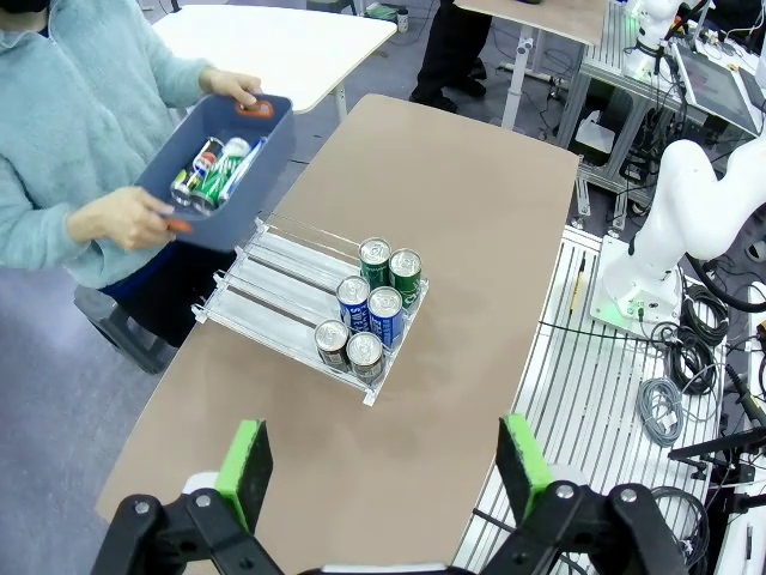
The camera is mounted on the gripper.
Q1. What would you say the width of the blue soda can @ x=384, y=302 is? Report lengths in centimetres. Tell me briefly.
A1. Just about 4.8 cm.

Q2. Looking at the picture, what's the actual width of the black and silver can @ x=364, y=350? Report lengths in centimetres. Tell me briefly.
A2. About 4.8 cm.

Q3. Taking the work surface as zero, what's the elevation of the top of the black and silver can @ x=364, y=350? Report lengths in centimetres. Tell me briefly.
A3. Its top is 12.9 cm up.

